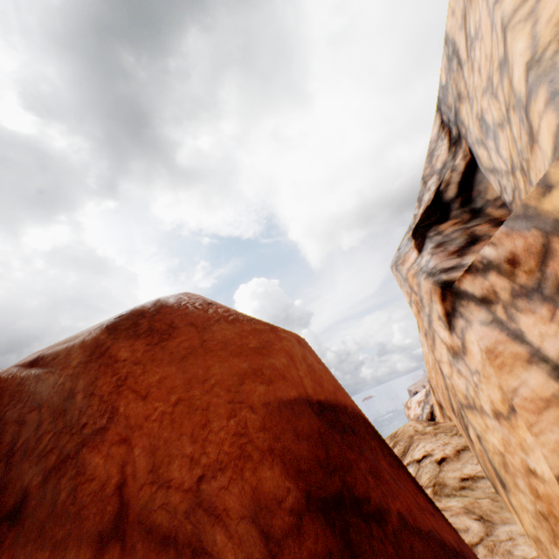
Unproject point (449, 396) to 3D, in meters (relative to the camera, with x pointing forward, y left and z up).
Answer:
(10.84, -6.59, -4.56)

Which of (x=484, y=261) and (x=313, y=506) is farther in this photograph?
(x=484, y=261)

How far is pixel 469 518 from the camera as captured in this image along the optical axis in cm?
749

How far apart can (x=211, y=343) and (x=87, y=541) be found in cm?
113

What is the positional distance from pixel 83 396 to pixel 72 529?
0.72m

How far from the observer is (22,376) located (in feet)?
7.50

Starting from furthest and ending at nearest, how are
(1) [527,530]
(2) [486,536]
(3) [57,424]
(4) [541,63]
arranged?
(2) [486,536] → (1) [527,530] → (4) [541,63] → (3) [57,424]

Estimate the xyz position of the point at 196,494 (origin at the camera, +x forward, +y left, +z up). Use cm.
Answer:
(133, 40, -103)

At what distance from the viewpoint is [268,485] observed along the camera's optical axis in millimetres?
1280

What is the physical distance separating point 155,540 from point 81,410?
0.97 meters

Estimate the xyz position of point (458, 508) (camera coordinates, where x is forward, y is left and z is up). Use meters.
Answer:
(7.96, -5.09, -6.53)

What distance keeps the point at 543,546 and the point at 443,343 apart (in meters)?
4.31

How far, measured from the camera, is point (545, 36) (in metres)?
4.10

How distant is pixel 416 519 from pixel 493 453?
750 cm

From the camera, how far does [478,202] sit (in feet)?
30.3

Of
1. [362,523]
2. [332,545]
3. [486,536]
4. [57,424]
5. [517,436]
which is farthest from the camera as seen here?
[486,536]

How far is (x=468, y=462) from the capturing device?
34.5ft

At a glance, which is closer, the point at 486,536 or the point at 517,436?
the point at 517,436

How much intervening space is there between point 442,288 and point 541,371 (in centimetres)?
288

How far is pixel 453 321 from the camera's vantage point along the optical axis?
7.09 m

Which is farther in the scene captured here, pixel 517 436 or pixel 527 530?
pixel 527 530

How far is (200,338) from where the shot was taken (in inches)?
82.0

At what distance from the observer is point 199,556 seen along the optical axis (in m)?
1.18
